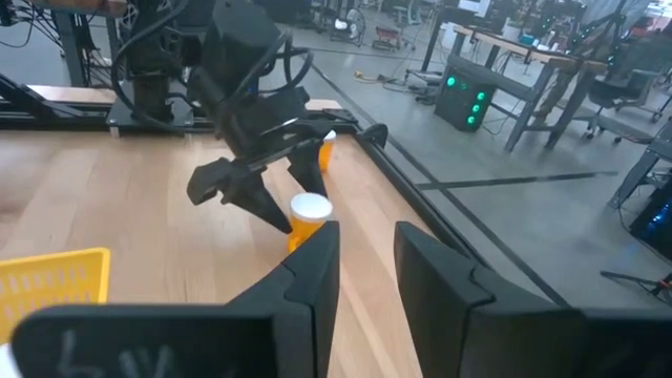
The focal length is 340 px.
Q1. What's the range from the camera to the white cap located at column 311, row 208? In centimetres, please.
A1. Around 35.9 centimetres.

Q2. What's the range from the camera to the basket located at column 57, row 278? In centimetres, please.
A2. Around 26.4 centimetres.

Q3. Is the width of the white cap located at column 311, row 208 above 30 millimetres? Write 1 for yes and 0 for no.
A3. 1

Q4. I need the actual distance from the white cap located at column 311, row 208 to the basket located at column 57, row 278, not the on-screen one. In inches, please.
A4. Around 8.7 inches.

